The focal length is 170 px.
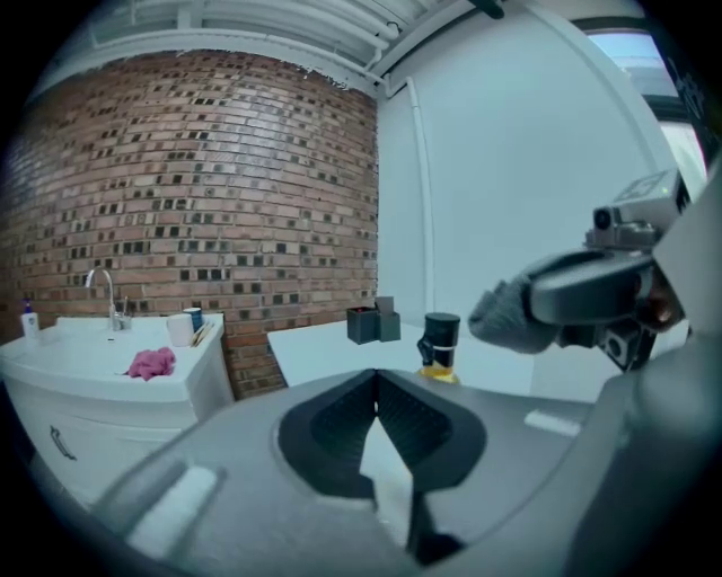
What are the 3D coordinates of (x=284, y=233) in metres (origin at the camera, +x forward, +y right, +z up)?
(0.725, -0.384, 0.242)

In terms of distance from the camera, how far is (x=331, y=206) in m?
0.844

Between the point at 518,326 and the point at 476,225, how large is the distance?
0.645m

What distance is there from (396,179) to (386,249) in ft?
1.368

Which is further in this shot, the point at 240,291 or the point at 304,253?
the point at 304,253

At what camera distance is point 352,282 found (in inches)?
37.54

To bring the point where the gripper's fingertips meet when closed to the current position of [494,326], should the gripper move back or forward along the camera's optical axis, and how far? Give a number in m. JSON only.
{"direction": "back", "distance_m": 0.021}

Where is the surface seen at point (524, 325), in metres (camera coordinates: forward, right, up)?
(0.077, 0.091, -0.023)

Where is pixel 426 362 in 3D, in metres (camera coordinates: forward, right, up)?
(0.133, 0.050, -0.065)

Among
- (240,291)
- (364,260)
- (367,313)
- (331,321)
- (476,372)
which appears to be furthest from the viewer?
(364,260)

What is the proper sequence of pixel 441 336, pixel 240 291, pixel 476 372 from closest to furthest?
pixel 441 336, pixel 476 372, pixel 240 291

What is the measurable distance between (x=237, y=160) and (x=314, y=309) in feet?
2.650

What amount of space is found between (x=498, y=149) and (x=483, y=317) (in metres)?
0.781

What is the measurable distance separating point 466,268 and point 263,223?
2.891 feet

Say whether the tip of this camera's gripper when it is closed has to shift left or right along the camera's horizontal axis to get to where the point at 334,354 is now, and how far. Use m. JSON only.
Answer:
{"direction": "left", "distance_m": 0.108}

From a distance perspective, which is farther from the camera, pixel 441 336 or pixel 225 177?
pixel 225 177

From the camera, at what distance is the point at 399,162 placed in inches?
33.53

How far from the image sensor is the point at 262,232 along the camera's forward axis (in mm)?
667

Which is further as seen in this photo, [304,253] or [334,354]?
[304,253]

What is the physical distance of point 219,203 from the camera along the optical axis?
54.2 cm

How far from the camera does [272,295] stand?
0.713 m

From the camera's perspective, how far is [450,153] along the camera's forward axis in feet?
2.006

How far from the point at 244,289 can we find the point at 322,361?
49.0 centimetres

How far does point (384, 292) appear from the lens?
100.1 cm

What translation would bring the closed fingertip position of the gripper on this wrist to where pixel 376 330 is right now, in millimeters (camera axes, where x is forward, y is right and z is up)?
(488, 23, -109)

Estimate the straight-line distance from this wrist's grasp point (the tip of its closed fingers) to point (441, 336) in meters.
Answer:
0.061

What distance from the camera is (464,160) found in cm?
56.9
